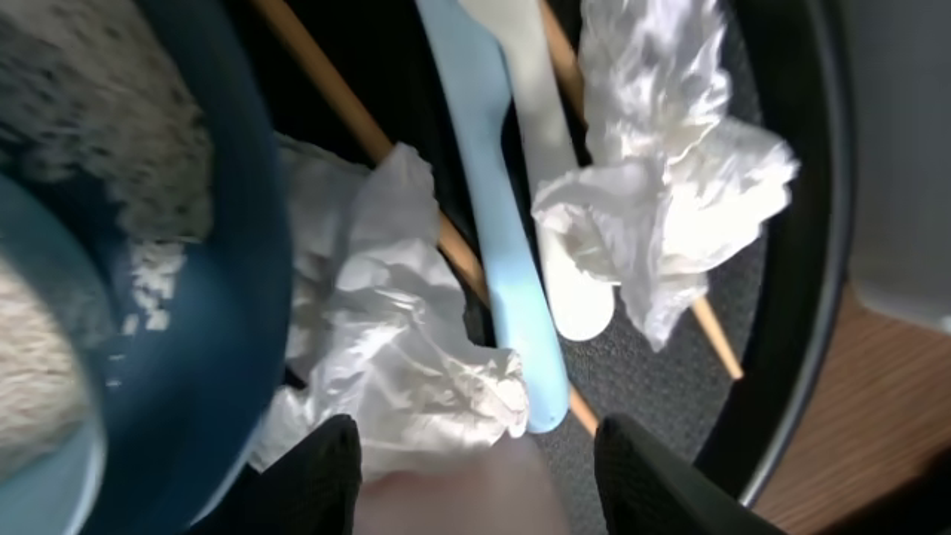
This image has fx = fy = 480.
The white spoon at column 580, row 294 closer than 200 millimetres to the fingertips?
Yes.

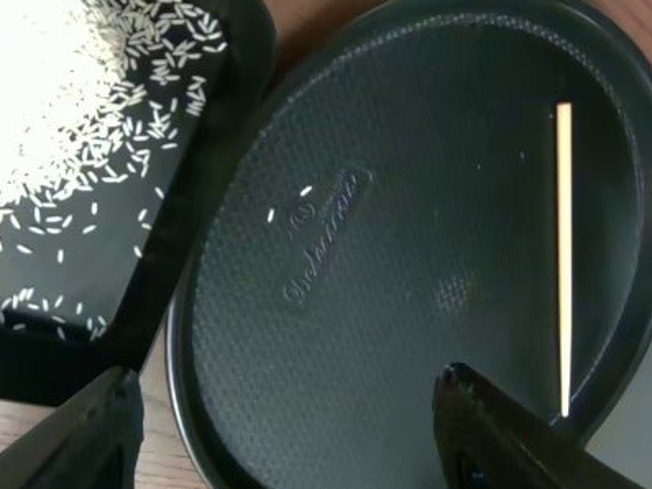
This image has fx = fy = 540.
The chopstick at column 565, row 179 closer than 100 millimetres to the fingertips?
No.

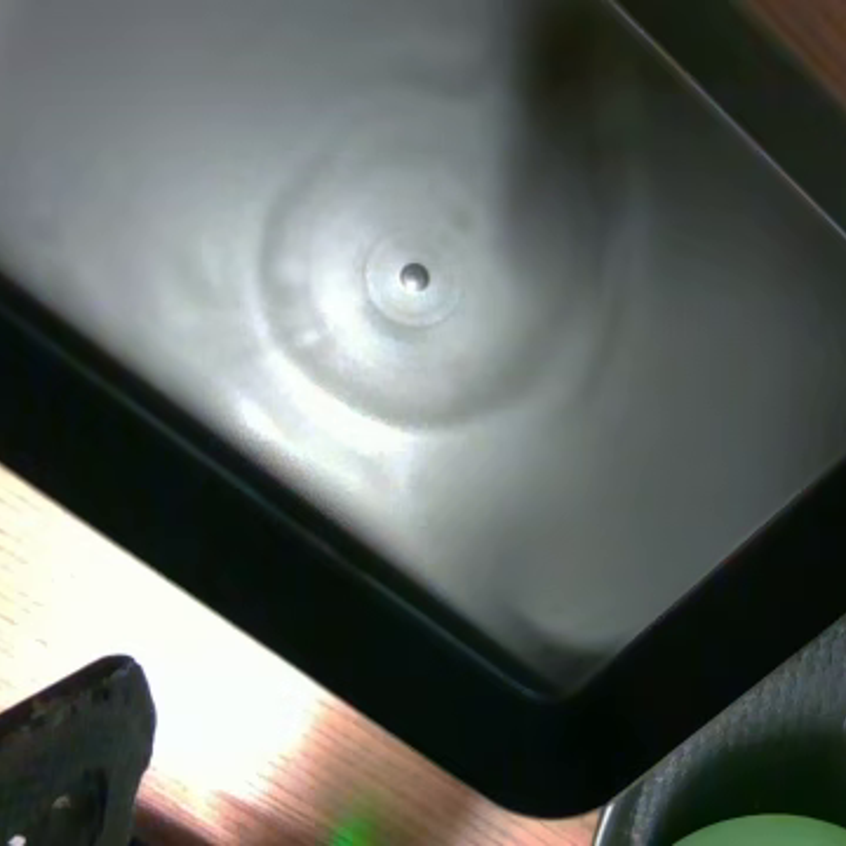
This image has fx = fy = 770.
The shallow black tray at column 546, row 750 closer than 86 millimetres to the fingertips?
No.

